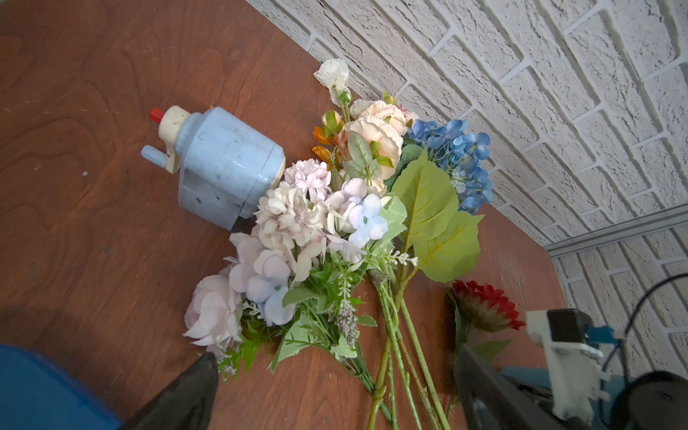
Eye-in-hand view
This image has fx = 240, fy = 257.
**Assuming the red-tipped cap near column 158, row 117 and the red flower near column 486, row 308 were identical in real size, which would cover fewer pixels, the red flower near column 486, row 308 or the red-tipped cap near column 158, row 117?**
The red flower.

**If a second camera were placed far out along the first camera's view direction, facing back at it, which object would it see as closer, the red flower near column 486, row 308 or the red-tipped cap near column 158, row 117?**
The red flower.

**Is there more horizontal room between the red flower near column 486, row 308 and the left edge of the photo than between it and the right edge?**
Yes.

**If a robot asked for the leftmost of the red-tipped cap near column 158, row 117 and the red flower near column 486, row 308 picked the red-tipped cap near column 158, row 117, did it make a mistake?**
No.

